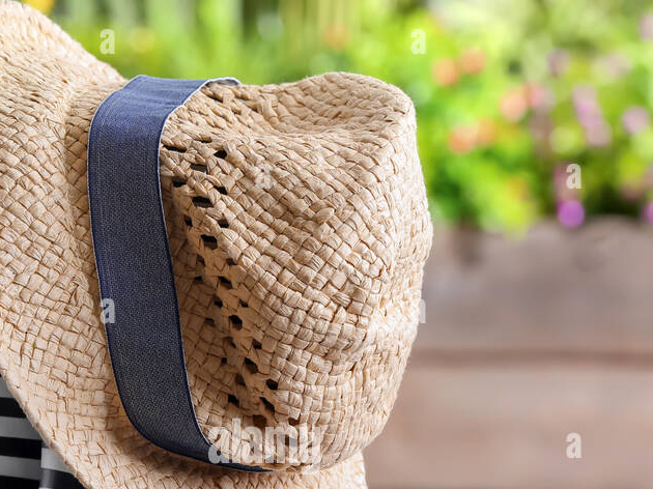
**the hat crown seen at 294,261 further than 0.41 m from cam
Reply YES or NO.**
YES.

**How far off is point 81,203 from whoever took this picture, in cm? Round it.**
99 cm, roughly.

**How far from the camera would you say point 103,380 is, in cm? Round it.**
99 cm, roughly.

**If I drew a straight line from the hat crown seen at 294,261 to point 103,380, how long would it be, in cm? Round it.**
They're about 11 cm apart.

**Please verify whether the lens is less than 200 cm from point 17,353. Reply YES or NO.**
YES.

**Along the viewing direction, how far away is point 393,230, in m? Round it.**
0.99 m, roughly.

